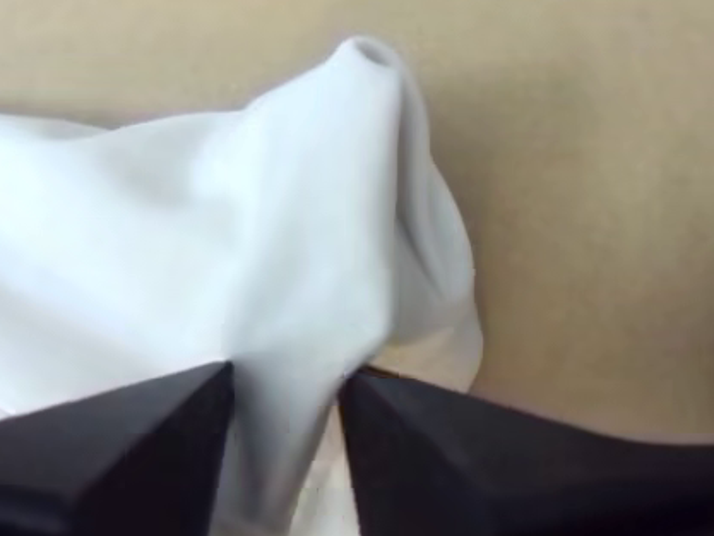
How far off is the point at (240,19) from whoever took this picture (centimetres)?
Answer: Somewhere near 17.7 centimeters.
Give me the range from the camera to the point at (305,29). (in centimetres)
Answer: Depth: 17.3 centimeters.
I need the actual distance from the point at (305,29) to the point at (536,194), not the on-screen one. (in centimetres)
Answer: Estimated: 8.6 centimeters.
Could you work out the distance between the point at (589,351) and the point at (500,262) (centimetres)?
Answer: 3.4 centimeters
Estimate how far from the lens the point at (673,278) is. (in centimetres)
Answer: Approximately 14.5 centimeters.
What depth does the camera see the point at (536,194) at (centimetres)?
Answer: 15.4 centimeters, roughly.
